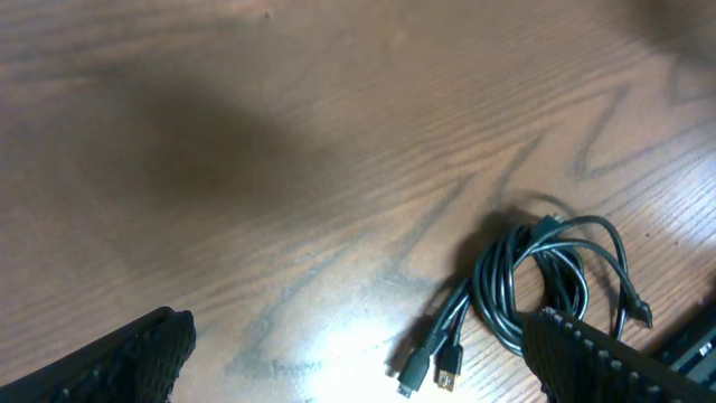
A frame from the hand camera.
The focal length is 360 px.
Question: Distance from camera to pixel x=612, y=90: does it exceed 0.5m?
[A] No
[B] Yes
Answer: A

